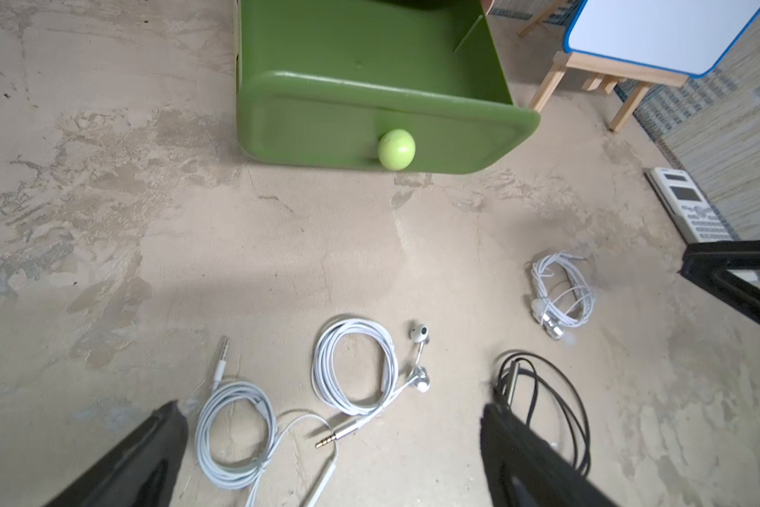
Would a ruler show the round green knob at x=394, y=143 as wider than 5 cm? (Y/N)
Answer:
N
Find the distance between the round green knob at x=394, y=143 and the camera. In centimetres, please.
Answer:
Approximately 19 cm
